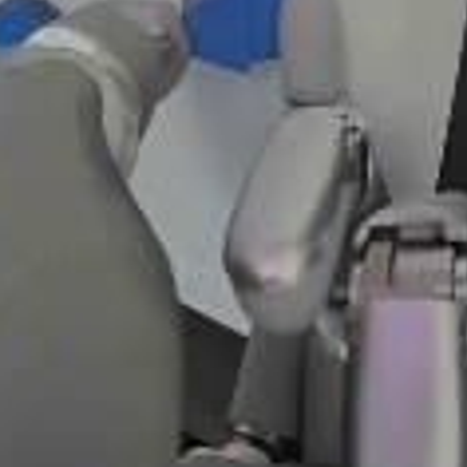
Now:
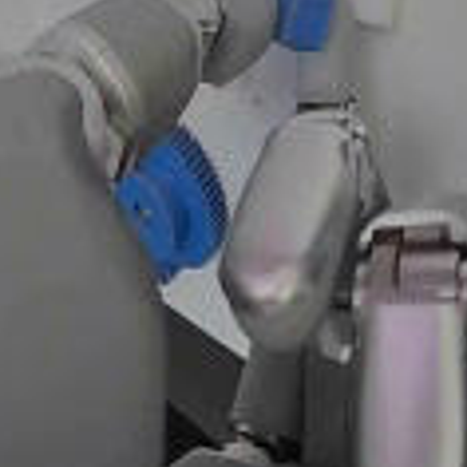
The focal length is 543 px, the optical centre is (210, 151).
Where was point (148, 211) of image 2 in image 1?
hidden
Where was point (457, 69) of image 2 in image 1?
out of view
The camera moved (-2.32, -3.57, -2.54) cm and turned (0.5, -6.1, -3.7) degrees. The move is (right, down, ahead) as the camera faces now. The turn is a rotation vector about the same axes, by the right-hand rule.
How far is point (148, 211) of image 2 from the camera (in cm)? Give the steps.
In image 1: hidden, so can't triangulate
Estimated depth: about 21.9 cm
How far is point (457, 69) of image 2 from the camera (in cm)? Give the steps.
In image 1: out of view, so can't triangulate
Estimated depth: about 13.0 cm
